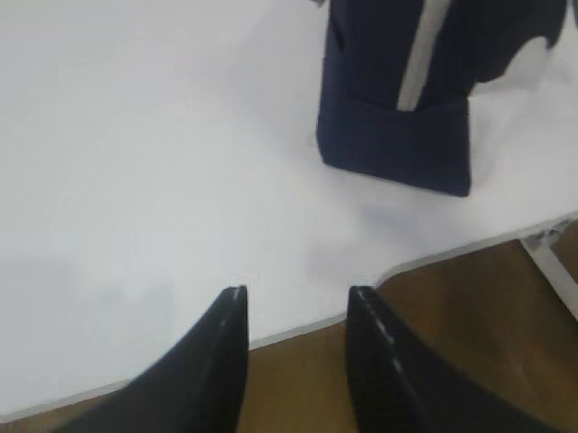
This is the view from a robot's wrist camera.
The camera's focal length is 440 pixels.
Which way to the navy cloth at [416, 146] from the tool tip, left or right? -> To reach the navy cloth at [416, 146], the hand has to go right.
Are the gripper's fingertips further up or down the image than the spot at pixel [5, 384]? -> In the image, the gripper's fingertips appear further up.
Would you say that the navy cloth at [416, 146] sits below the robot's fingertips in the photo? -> No.
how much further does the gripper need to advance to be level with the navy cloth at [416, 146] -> In the gripper's forward direction, the gap from the tips to the navy cloth at [416, 146] measures 259 mm.
